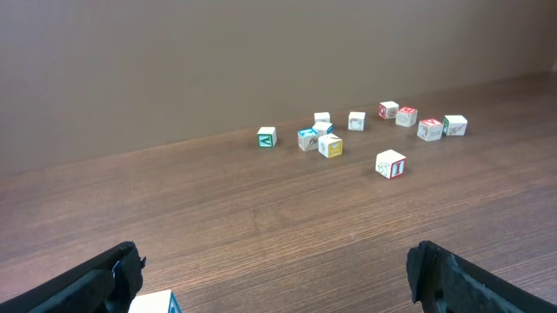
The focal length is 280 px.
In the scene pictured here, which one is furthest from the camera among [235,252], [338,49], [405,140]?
[338,49]

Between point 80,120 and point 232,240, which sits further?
point 80,120

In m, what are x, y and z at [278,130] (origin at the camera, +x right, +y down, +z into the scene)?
(-0.002, -0.057, 0.604)

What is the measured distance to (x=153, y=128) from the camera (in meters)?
0.57

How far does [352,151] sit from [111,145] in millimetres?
473

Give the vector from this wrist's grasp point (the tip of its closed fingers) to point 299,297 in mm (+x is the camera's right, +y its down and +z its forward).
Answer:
(21, 100, 172)

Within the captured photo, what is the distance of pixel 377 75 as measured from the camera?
0.66 metres

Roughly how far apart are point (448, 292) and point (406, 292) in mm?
218

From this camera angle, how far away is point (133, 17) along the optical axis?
48.0cm

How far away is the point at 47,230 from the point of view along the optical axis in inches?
15.26

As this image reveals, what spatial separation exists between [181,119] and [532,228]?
1.896 ft

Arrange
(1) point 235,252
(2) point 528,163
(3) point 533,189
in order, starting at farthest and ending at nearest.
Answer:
1. (2) point 528,163
2. (3) point 533,189
3. (1) point 235,252

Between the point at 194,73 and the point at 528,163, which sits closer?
the point at 528,163

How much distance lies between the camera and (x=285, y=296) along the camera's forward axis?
0.27 meters

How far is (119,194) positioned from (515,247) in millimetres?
530

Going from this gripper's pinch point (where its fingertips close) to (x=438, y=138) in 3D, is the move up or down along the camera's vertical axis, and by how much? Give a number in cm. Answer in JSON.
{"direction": "up", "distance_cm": 6.8}

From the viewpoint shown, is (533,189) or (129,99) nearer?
(533,189)

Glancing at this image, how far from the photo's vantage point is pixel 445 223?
334 millimetres

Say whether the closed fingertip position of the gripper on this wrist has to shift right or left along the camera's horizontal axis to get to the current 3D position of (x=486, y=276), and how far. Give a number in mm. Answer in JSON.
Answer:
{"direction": "right", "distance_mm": 51}

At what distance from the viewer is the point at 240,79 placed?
0.58 metres

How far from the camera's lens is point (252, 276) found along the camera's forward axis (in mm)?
292

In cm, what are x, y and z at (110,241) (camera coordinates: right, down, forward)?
(-21.5, 10.7, 35.7)

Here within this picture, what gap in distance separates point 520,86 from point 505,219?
57.2 centimetres

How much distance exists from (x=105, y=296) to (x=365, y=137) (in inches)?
20.28

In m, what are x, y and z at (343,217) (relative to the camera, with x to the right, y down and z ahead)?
(0.082, 0.076, 0.357)

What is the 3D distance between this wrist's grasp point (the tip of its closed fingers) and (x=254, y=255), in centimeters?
23.6

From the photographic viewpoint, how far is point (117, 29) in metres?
0.48
